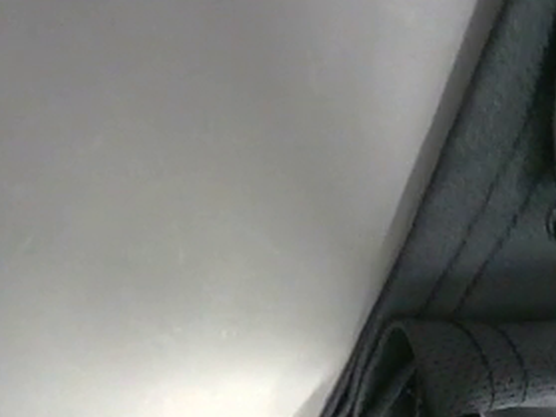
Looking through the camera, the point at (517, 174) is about 11.1 cm away.
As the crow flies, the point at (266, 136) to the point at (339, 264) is 3.0 cm.
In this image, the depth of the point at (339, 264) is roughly 12.4 cm.
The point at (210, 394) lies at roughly 14.8 cm from the camera.
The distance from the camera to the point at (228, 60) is 9.4 cm.
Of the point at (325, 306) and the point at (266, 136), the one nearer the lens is the point at (266, 136).
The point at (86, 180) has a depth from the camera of 10.4 cm.
